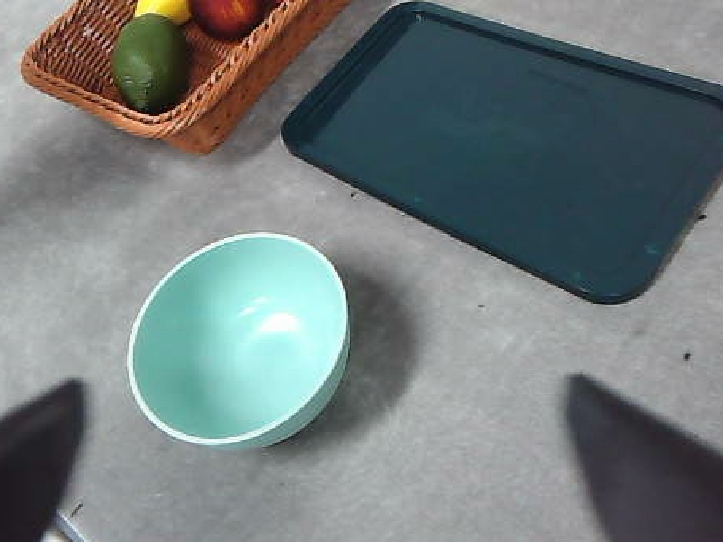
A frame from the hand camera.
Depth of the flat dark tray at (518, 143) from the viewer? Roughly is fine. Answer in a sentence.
The flat dark tray at (518, 143) lies at roughly 45 centimetres from the camera.

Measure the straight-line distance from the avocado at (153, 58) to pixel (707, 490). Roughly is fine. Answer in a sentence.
The estimated distance from pixel (707, 490) to the avocado at (153, 58) is 50 centimetres.

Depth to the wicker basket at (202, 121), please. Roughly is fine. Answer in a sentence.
In this image, the depth of the wicker basket at (202, 121) is roughly 49 centimetres.

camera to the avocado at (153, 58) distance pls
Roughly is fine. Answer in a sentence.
The estimated depth of the avocado at (153, 58) from the camera is 51 centimetres.

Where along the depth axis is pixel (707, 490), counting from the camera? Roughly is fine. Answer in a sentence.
The depth of pixel (707, 490) is 9 centimetres.

